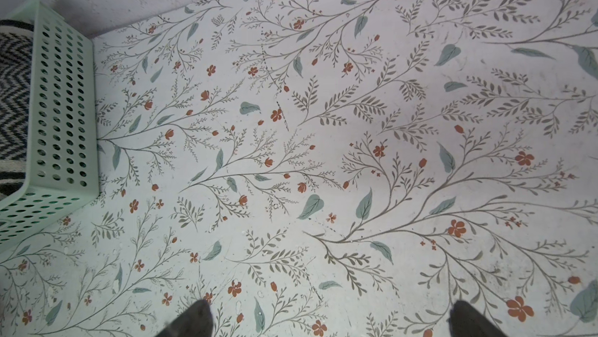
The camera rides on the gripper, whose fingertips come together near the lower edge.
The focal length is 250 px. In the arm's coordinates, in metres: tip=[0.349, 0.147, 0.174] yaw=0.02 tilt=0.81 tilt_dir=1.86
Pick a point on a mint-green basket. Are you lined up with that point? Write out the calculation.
Mint-green basket: pixel (61, 186)
Spot straight below the gripper: (376, 283)
Error right in the picture ≈ -0.402 m
Error up in the picture ≈ 0.102 m
Picture right, in the arm's axes = (cos(yaw), sin(yaw)) = (cos(0.02), sin(0.02)) = (1.000, 0.020)
Picture up, in the arm's axes = (-sin(yaw), cos(yaw)) = (-0.020, 1.000)
Move = error right × picture right + error up × picture up = -0.402 × (1.000, 0.020) + 0.102 × (-0.020, 1.000) = (-0.404, 0.094) m
Target = tip + move = (0.349, 0.147) + (-0.404, 0.094) = (-0.055, 0.241) m
Length of the move = √((-0.404)² + 0.094²) = 0.415 m
Lined up (within 0.02 m)? 0.415 ≥ 0.02, so no
